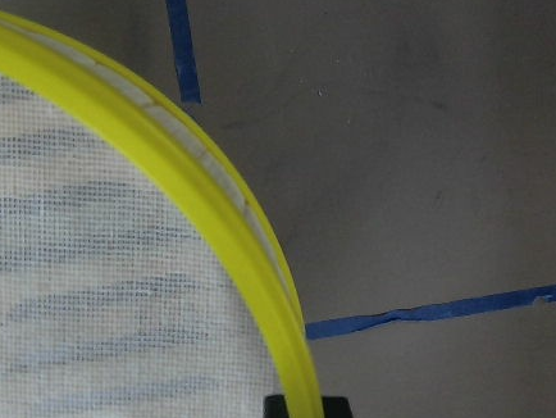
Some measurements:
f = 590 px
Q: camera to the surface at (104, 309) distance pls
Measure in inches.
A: Looks like 6.1 inches.
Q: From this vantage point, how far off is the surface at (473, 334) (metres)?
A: Its depth is about 0.342 metres.
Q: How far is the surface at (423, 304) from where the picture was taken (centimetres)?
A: Close to 33.6 centimetres.
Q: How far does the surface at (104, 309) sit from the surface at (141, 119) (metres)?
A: Around 0.065 metres.
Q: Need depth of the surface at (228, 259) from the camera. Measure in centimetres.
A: Maybe 11.8 centimetres.
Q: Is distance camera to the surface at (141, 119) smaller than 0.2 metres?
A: Yes
